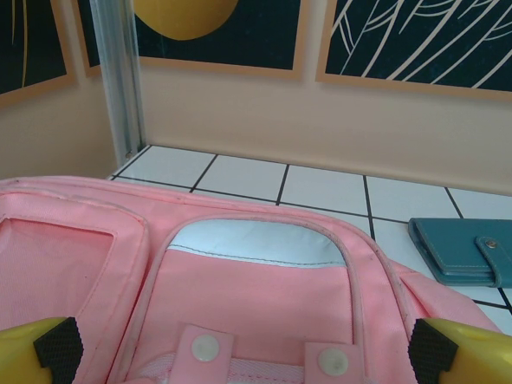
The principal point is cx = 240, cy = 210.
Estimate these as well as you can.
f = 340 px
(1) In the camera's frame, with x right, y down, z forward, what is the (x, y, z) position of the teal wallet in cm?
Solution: [19.9, 3.7, 30.0]
